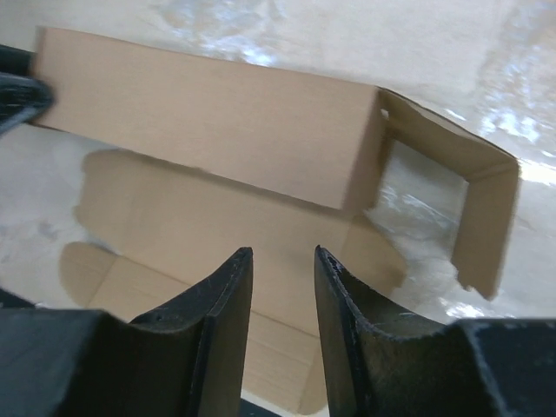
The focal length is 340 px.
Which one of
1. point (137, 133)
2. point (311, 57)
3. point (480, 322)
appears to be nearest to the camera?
point (480, 322)

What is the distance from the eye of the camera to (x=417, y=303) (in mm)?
211

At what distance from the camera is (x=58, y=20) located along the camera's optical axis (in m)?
0.285

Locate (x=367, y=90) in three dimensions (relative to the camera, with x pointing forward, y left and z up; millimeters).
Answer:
(125, -30, 45)

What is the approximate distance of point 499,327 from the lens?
33 mm

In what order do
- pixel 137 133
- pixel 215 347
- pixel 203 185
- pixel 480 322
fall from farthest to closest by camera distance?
pixel 203 185 → pixel 137 133 → pixel 215 347 → pixel 480 322

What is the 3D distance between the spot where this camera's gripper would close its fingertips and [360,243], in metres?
0.086

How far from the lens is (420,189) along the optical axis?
0.207 meters

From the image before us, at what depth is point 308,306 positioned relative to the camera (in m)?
0.232

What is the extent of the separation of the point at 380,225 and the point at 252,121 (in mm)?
116

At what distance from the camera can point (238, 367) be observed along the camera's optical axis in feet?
0.361

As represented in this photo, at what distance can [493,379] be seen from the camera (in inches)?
1.17

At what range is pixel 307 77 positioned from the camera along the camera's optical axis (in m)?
0.131

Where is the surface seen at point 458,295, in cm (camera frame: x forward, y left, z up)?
(20.4, -10.4, -4.9)

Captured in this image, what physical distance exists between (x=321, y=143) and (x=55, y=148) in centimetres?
27.1

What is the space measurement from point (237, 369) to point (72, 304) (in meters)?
0.257

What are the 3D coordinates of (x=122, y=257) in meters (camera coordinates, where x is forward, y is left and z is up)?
(0.277, 0.132, -0.036)

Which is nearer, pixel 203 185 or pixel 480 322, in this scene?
pixel 480 322

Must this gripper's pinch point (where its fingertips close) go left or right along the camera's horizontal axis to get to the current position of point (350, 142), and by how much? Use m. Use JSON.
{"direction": "right", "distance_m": 0.026}

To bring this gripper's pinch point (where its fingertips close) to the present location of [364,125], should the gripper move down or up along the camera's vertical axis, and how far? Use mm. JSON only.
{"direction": "up", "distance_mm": 50}

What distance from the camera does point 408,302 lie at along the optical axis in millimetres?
213

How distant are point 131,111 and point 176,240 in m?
0.126

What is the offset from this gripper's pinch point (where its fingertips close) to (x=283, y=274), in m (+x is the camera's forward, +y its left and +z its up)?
(0.087, 0.000, -0.024)

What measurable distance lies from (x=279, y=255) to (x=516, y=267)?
0.143 metres

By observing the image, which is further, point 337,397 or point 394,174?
point 394,174

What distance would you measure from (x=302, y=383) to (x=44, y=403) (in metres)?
0.234

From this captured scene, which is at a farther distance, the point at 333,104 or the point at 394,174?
the point at 394,174
